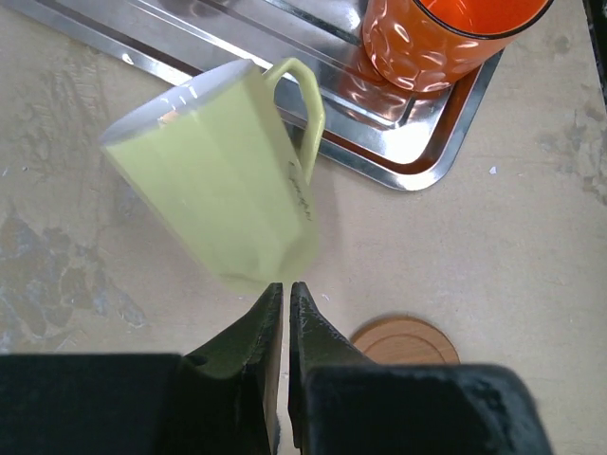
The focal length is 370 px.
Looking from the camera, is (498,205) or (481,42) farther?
(498,205)

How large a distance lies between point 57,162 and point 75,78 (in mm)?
59

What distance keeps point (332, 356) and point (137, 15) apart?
10.86 inches

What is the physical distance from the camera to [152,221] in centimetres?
25.4

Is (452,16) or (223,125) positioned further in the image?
(452,16)

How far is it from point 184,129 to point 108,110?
0.503ft

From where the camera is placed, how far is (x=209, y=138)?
5.59 inches

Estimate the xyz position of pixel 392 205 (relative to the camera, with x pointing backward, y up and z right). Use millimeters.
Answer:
(-264, 18, 60)

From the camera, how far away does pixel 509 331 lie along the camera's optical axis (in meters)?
0.27

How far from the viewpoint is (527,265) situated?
0.887ft

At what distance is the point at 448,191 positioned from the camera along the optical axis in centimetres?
26.7

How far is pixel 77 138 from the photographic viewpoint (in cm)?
25.0

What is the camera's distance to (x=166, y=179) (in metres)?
0.15

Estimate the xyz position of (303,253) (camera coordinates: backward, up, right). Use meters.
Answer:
(-0.201, -0.012, -0.003)

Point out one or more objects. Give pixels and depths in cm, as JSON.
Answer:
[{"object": "green mug", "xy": [218, 190], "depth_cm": 15.4}, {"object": "tray", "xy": [407, 171], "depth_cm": 25.8}, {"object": "desk", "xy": [493, 265], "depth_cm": 26.9}]

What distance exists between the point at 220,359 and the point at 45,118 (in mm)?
260

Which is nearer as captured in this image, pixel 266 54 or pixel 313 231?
pixel 313 231

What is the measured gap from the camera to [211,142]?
143 mm
